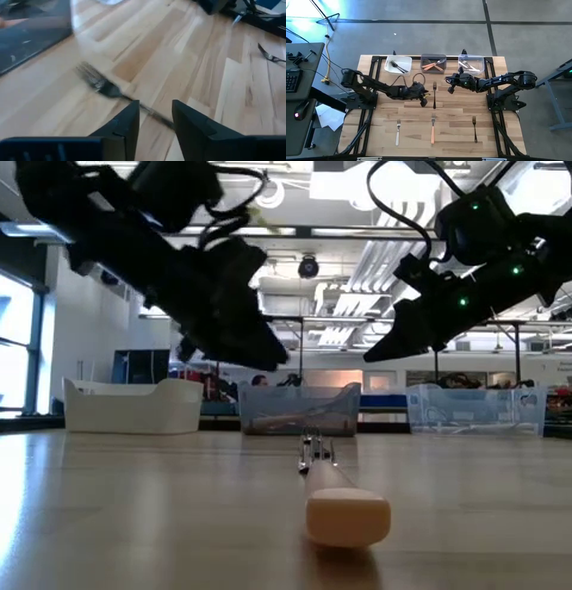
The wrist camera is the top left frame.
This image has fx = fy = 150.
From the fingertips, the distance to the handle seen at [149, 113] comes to 0.092 m.
